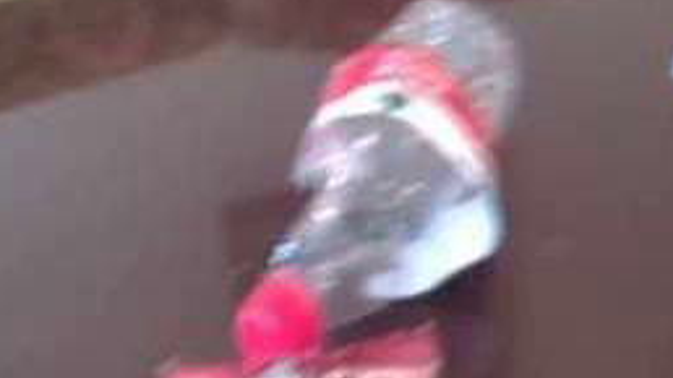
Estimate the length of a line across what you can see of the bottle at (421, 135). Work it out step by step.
Actual size ≈ 16.6 cm
Edge pixels: (354, 320), (471, 2)
Size in the image = √((471 - 354)² + (320 - 2)²) = 339 px
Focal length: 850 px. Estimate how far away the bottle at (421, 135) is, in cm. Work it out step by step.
Distance = focal length · actual size / size in the image = 850 · 16.6 / 339 = 41.6 cm
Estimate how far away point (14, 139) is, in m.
0.57
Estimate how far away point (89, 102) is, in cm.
60.4
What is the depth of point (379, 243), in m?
0.38
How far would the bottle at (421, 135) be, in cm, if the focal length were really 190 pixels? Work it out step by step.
Distance = focal length · actual size / size in the image = 190 · 16.6 / 339 = 9.3 cm
